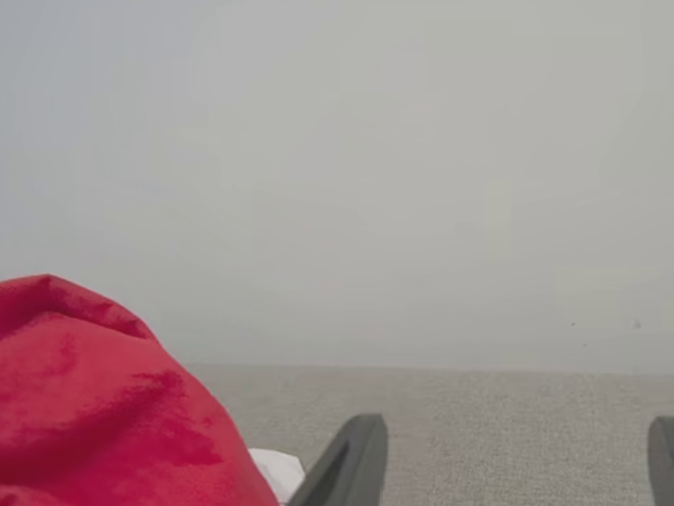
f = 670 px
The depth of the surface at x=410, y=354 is 68.6 centimetres.
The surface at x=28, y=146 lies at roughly 72.2 centimetres from the camera.
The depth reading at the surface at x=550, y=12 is 55.8 centimetres.
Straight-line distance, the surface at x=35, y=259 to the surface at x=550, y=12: 55.1 centimetres.
